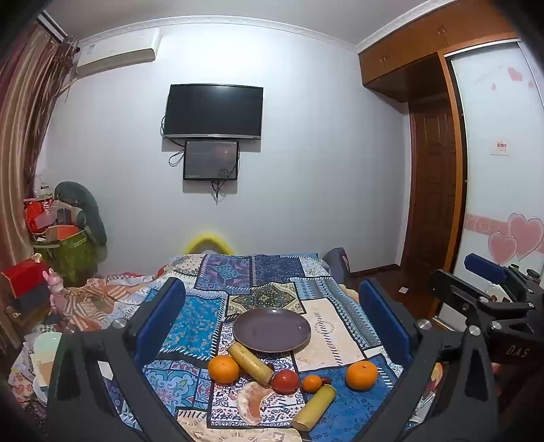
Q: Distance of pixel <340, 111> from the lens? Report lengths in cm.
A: About 165.9 cm
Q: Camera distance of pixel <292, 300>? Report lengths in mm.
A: About 643 mm
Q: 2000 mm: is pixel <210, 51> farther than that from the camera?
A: No
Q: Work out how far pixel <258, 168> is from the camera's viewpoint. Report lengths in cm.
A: About 155.7 cm
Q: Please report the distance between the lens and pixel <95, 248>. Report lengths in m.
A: About 1.213 m
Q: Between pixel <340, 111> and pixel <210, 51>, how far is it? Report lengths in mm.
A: About 1259 mm
